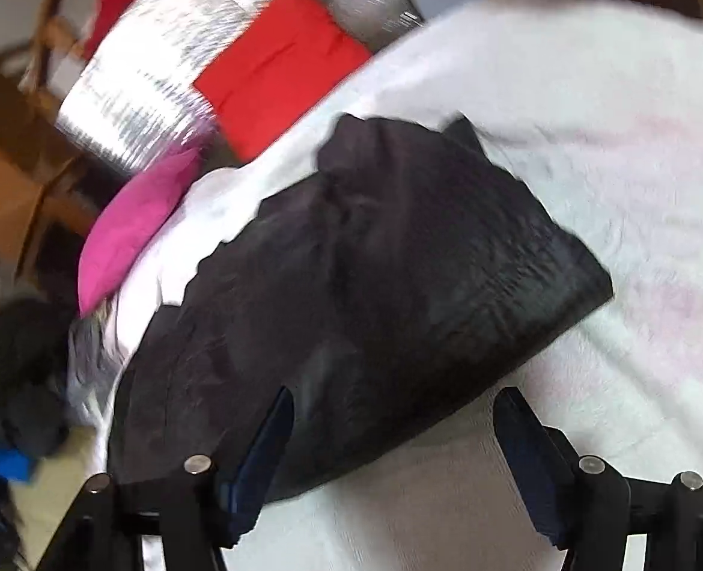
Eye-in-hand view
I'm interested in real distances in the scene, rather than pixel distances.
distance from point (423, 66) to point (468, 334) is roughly 17.7 inches
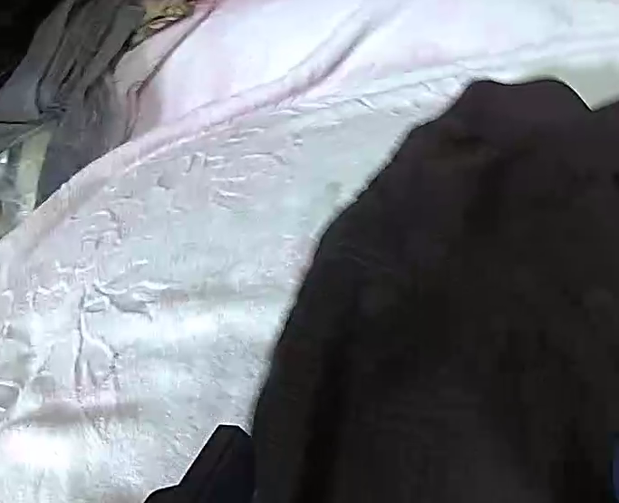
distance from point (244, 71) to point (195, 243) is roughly 10.1 inches
